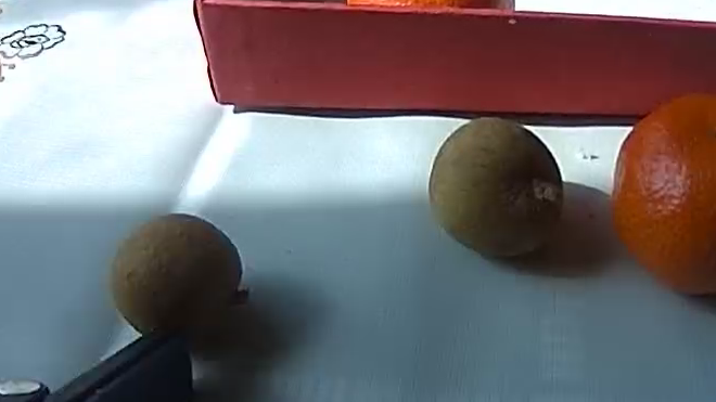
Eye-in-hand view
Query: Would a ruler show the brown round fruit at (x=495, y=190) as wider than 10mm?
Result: Yes
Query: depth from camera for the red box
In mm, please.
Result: 205mm
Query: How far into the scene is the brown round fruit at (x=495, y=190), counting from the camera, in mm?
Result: 170mm
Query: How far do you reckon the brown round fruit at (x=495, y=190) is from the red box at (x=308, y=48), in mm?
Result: 68mm
